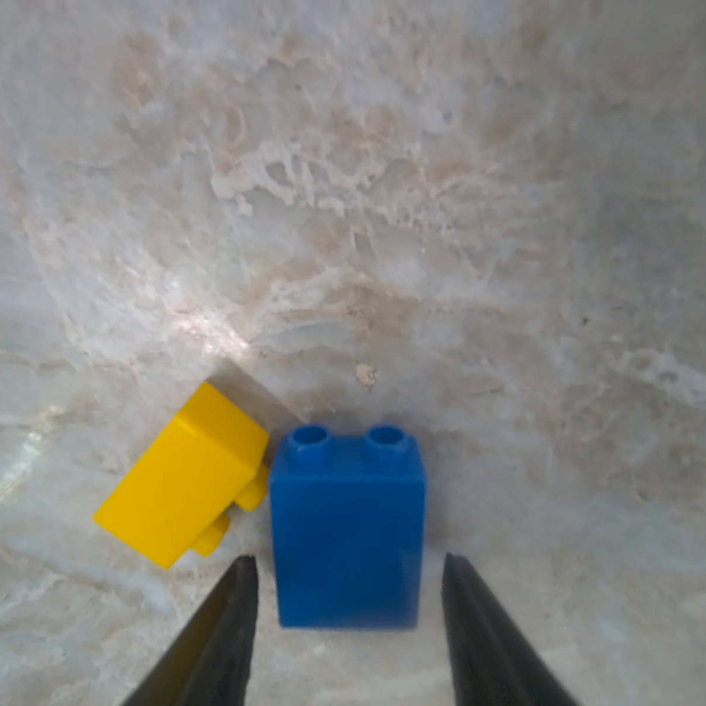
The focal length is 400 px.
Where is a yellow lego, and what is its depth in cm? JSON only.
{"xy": [200, 469], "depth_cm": 7.7}
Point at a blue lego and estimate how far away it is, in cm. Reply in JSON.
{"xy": [346, 483], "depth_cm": 7.7}
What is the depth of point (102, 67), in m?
0.07
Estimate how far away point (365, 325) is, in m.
0.08
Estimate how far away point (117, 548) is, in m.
0.10
